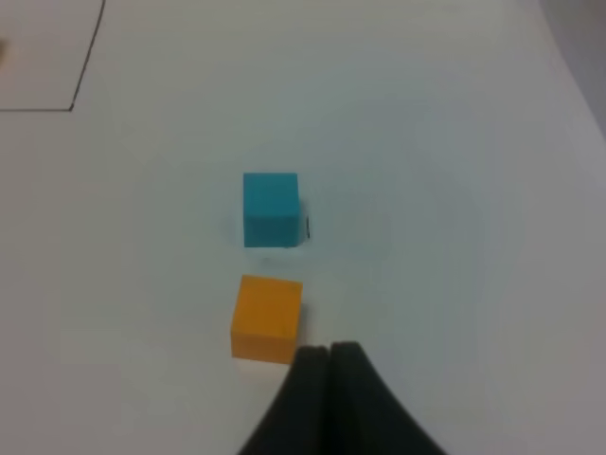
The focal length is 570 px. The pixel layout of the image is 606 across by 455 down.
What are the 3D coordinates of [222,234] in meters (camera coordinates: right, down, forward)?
(-0.060, 0.003, 0.439)

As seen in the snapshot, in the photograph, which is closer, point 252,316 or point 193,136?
point 252,316

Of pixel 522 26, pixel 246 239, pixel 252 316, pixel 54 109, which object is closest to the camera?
pixel 252 316

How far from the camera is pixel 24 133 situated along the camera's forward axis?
489 mm

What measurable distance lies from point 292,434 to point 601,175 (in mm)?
496

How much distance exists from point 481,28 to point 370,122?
202mm

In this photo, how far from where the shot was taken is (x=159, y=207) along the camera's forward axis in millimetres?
451

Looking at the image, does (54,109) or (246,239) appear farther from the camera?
(54,109)

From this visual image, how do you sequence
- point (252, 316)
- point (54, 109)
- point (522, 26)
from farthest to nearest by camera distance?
point (522, 26)
point (54, 109)
point (252, 316)

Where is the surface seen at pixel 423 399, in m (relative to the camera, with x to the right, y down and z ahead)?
(0.079, 0.108, 0.370)

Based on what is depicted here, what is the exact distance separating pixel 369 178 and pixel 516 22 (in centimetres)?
29.7

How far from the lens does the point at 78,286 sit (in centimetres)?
40.4

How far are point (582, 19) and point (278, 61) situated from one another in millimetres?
350

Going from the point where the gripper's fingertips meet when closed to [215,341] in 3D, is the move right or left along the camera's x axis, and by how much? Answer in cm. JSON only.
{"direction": "left", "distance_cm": 6.2}

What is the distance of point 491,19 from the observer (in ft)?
2.083

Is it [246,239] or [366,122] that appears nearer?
[246,239]

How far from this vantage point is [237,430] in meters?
0.352

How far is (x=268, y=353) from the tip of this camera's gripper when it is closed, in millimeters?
255

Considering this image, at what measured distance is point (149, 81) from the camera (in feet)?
1.773

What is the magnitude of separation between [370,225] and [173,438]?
0.214 meters

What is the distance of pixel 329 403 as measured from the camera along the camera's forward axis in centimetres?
10.2

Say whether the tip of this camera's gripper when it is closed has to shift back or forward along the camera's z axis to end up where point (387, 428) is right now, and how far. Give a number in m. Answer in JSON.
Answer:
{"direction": "back", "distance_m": 0.036}

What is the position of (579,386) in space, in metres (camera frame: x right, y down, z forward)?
(0.184, 0.102, 0.381)

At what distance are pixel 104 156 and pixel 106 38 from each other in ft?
0.542

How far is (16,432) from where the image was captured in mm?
342

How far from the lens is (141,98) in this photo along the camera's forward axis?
0.525m

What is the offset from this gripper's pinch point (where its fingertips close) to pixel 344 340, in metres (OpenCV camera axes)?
(0.025, 0.045, 0.273)
